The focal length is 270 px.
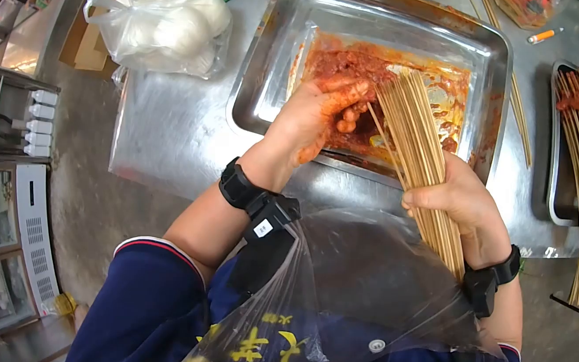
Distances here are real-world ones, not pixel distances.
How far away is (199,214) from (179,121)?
21.9cm

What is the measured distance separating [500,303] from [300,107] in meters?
0.321

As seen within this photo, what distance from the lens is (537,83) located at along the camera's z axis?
1.008 feet

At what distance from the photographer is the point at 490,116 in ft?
1.020

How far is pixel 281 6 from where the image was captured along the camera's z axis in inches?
14.34

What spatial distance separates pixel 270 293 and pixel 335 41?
363 mm

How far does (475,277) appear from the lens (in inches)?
8.58

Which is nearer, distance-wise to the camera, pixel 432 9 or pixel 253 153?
pixel 253 153

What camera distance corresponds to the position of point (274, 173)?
0.284 metres

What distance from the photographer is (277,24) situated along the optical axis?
1.218 feet

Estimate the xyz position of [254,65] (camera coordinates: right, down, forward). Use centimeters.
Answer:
(-5.4, -16.8, 37.4)

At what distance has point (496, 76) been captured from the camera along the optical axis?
303 millimetres

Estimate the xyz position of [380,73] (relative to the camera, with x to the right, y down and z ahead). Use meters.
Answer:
(0.125, -0.148, 0.340)

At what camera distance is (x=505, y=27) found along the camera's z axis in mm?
315

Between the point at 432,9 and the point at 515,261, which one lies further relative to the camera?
the point at 432,9

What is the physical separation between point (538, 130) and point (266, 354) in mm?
509

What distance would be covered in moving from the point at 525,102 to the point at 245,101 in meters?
0.467

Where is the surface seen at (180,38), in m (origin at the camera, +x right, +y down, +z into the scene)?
(-0.152, -0.186, 0.308)

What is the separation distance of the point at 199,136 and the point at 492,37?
51.9cm

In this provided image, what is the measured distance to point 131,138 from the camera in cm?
46.3
